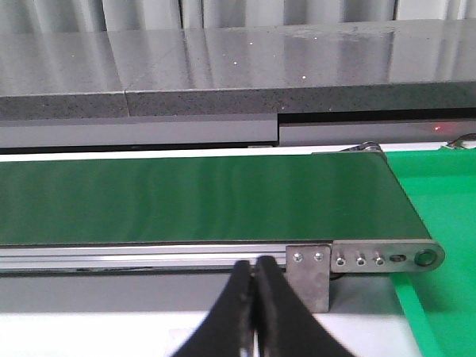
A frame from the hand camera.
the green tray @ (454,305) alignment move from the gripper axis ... Right: 6.3 in; down: 5.3 in.
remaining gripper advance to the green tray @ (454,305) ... 6.5 in.
